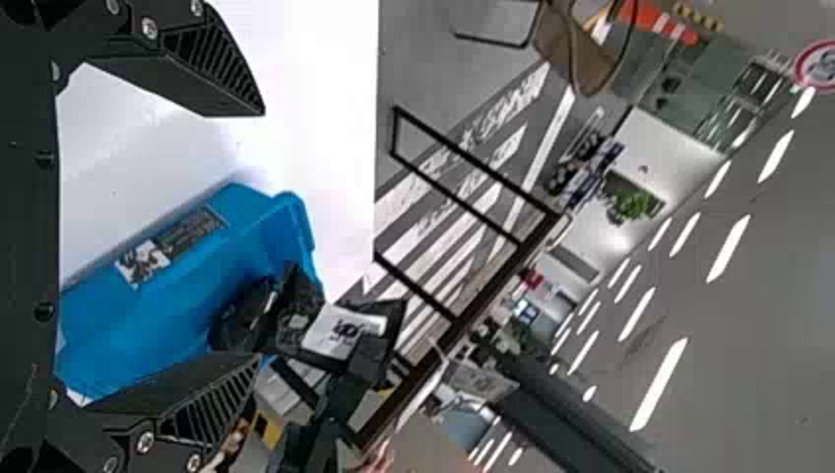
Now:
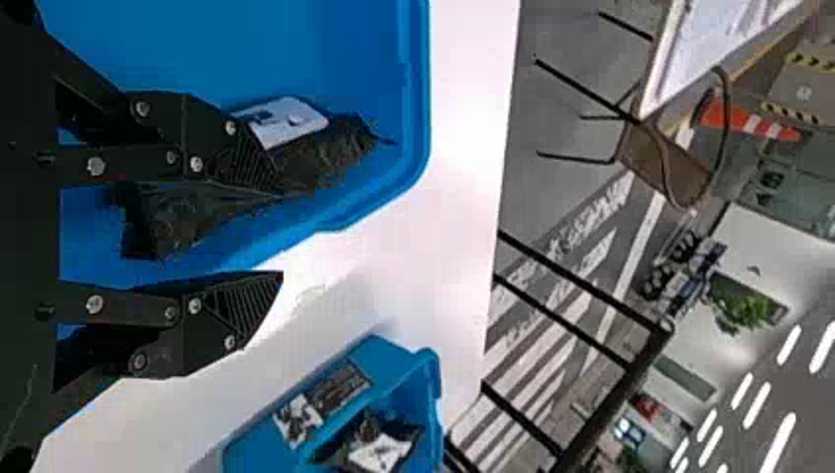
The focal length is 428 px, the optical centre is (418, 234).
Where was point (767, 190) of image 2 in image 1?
[665, 94]
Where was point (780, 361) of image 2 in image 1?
[651, 247]
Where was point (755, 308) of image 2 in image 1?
[638, 202]
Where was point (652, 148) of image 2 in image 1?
[563, 33]
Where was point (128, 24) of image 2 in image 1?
out of view
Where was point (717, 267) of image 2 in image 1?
[614, 165]
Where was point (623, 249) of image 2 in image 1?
[533, 144]
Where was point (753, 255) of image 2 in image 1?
[644, 156]
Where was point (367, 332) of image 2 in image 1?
[225, 179]
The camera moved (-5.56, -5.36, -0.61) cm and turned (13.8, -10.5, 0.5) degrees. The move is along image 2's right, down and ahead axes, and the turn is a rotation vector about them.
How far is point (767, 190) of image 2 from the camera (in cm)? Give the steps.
In image 1: (665, 94)
Lens distortion: small
With the camera's turn undone = (665, 94) rotated by (-13.8, 10.5, -0.5) degrees = (765, 188)
Shift in x = 765 - 767 = -2 px, too small to triangulate
Estimated depth ≈ 754.7 cm
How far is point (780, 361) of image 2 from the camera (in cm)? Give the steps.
In image 1: (651, 247)
Lens distortion: small
With the camera's turn undone = (651, 247) rotated by (-13.8, 10.5, -0.5) degrees = (779, 360)
Shift in x = 779 - 780 = -1 px, too small to triangulate
Estimated depth ≈ 727.7 cm
